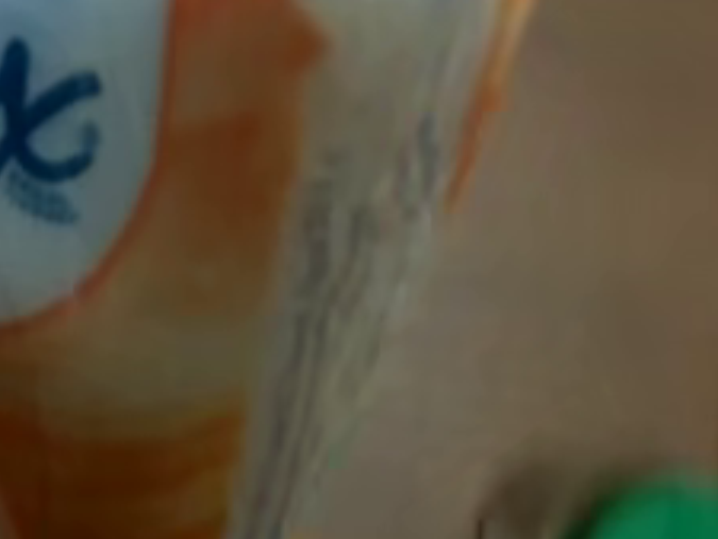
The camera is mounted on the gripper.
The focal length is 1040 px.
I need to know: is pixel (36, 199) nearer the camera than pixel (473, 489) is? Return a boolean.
true
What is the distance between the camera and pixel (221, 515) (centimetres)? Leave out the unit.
6.9
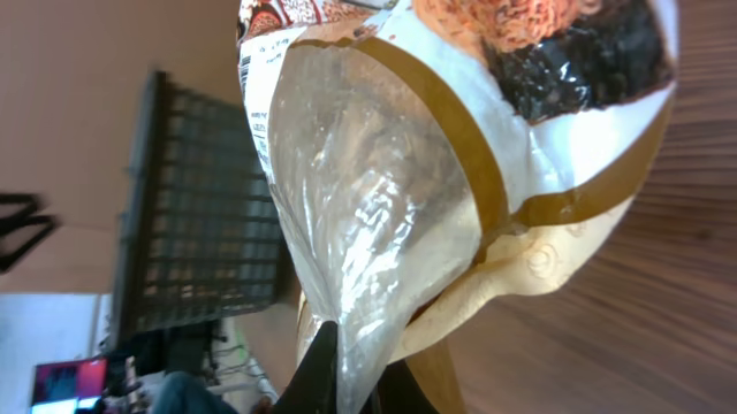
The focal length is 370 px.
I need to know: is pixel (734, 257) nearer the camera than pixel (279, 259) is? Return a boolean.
true
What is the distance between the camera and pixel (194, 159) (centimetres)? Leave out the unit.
56.4
